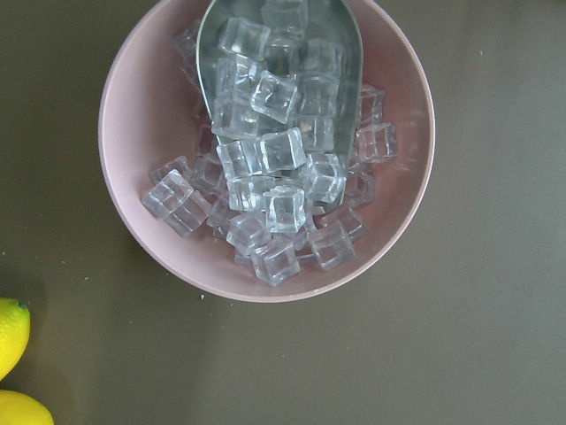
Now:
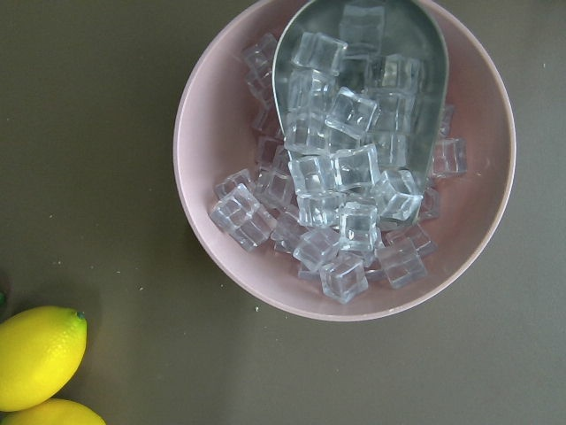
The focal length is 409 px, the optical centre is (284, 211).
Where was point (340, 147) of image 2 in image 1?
[268, 131]
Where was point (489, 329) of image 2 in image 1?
[431, 313]
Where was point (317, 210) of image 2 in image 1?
[244, 194]
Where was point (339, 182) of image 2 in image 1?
[265, 166]
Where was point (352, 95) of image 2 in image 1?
[272, 78]
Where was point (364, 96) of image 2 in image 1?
[289, 81]
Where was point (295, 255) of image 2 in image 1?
[228, 239]
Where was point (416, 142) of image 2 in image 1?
[341, 125]
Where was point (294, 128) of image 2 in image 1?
[221, 113]
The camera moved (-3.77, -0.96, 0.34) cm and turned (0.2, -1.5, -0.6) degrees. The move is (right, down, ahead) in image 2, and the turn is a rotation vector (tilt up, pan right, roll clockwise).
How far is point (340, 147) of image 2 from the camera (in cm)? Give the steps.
Same point in image 1: (268, 131)
Lens distortion: small
Corrected for the turn = (268, 131) rotated by (-0.2, 1.5, 0.6) degrees = (280, 132)
Shift in x = 280 - 340 = -60 px
Pixels from centre = 280 - 284 = -4 px
Depth = (focal length * move right - pixels from centre * move ahead) / shift = (409 * (-3.77) - (-4) * 0.34) / (-60) = (-1541.93 - (-1.36)) / (-60) = -1540.57 / (-60) = 25.7 cm
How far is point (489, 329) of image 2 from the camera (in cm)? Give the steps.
Same point in image 1: (431, 313)
Lens distortion: small
Corrected for the turn = (431, 313) rotated by (-0.2, 1.5, 0.6) degrees = (442, 317)
Shift in x = 442 - 489 = -47 px
Pixels from centre = 442 - 284 = 158 px
Depth = (focal length * move right - pixels from centre * move ahead) / shift = (409 * (-3.77) - 158 * 0.34) / (-47) = (-1541.93 - 53.72) / (-47) = -1595.65 / (-47) = 34.0 cm
